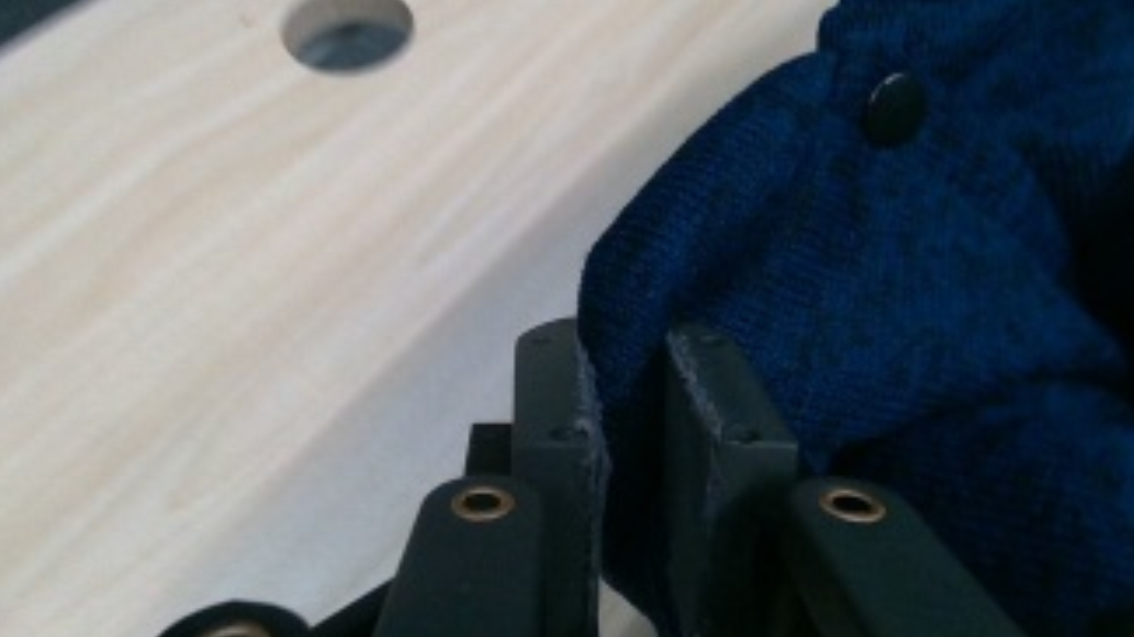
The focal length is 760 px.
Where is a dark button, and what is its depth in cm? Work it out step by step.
Location: (897, 106)
Edges: (894, 75), (894, 145)
Span in the image = 145 - 75 = 70 px
Actual span ~ 1.1 cm
Distance from the camera = focal length * actual span / span in the image = 760 * 1.1 / 70 = 11.9 cm
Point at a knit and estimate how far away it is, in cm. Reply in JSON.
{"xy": [1002, 267], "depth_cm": 12.3}
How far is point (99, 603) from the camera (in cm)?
19.1
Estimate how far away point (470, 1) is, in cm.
29.8
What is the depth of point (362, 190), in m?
0.253
